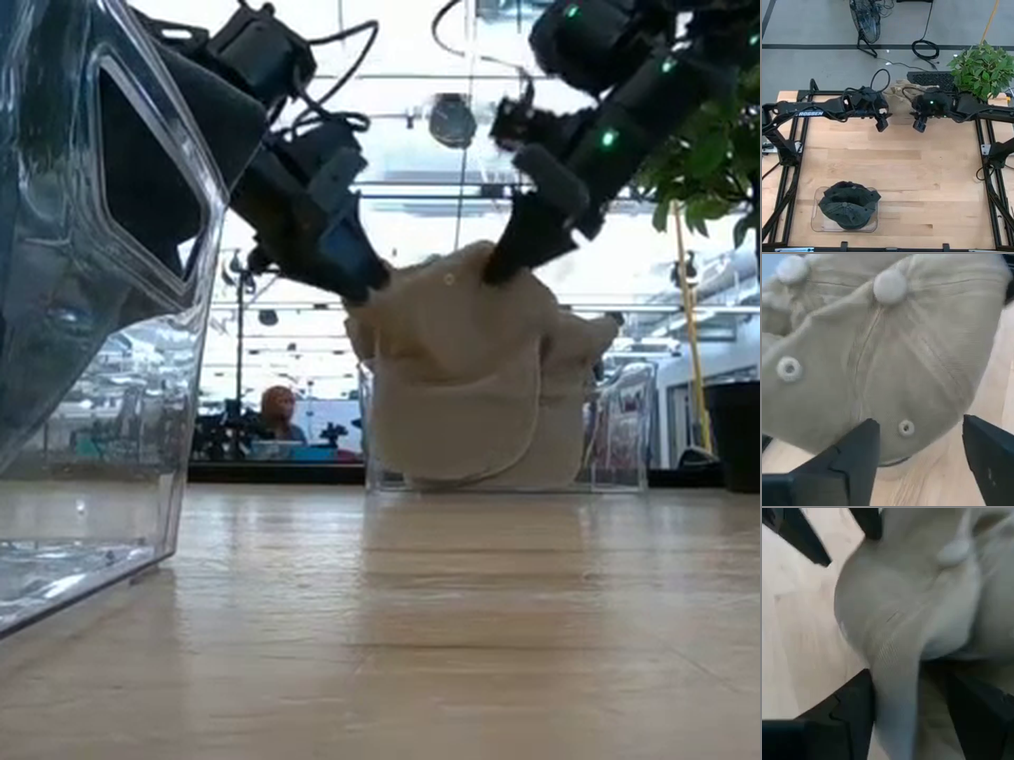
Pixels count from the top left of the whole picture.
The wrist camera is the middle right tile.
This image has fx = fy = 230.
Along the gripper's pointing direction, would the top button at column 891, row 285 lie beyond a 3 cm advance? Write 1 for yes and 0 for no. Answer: 0
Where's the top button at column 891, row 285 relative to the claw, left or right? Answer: Left!
